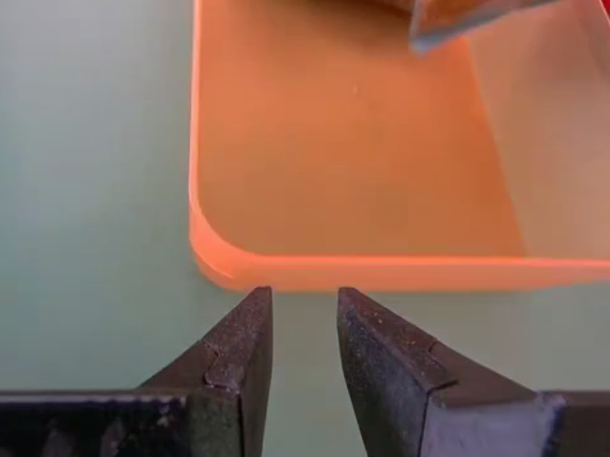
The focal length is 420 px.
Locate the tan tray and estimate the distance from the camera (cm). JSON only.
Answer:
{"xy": [355, 166], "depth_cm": 20.4}

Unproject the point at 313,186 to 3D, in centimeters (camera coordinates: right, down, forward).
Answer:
(0.4, -1.9, 19.2)

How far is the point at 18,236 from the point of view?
142mm

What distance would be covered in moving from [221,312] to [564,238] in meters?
0.159

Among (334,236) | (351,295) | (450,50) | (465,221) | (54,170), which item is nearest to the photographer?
(351,295)

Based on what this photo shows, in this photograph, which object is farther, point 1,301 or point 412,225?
point 412,225

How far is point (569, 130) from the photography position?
0.664 feet

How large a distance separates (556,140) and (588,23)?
0.053 meters

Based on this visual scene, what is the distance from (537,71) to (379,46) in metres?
0.081

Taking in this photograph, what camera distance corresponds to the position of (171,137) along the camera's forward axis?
178 mm

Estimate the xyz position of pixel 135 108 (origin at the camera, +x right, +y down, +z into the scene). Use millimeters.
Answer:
(-74, -53, 176)

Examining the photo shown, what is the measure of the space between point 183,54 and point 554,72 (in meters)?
0.179

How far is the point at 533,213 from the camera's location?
0.217 m

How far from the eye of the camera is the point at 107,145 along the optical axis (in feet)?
0.545

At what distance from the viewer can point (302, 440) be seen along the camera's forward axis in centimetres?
15.3

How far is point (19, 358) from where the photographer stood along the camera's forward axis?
129 millimetres

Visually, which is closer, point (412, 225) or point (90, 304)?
point (90, 304)

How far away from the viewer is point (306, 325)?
16.9cm
